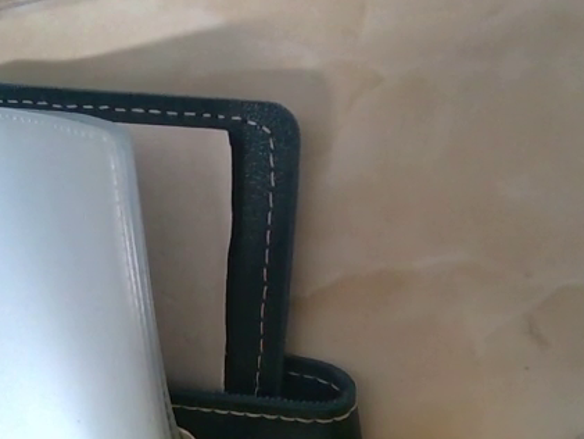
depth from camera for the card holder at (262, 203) 8.9 centimeters.
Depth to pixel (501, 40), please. 7.8 centimeters.
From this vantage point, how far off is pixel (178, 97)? 9.0 centimeters.
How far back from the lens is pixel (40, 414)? 9.4 centimeters.
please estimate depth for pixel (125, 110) 9.3 centimeters.
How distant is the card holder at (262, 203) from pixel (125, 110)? 2.8 centimeters.
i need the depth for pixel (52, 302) 9.0 centimeters.
